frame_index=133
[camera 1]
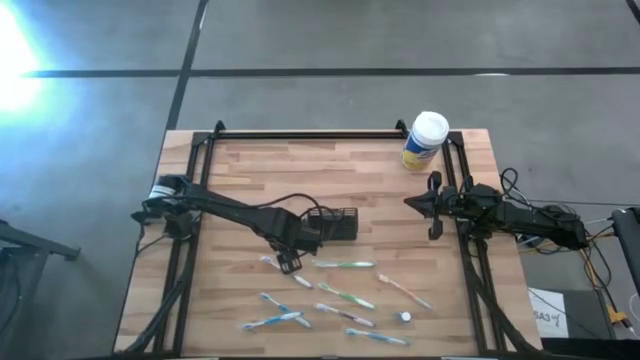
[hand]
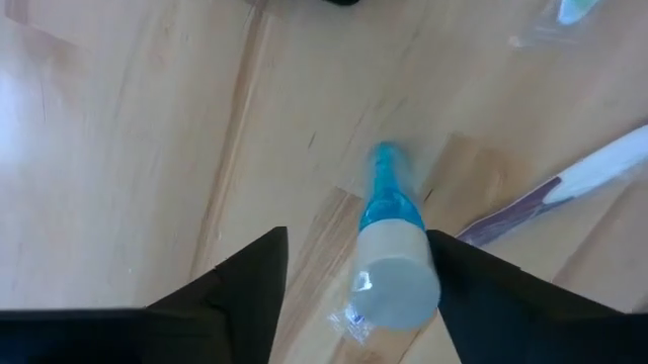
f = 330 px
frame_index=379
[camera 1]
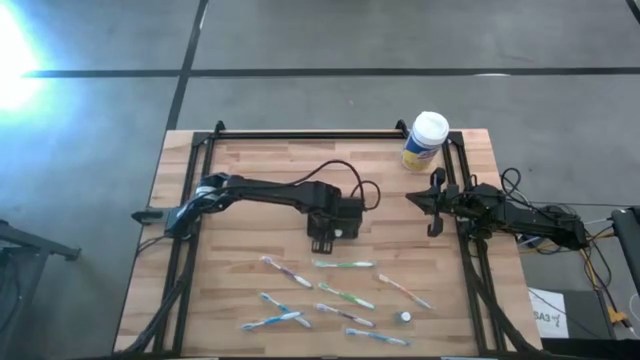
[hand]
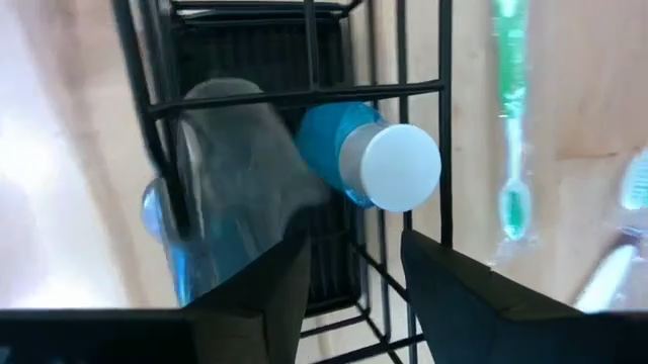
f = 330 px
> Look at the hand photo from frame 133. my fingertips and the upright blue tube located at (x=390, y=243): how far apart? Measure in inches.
Approximately 1.1 inches.
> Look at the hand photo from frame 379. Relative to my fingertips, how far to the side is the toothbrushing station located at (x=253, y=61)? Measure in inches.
Probably 2.1 inches to the left.
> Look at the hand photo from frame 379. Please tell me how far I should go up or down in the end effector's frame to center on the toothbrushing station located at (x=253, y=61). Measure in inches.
Roughly 2.3 inches up.
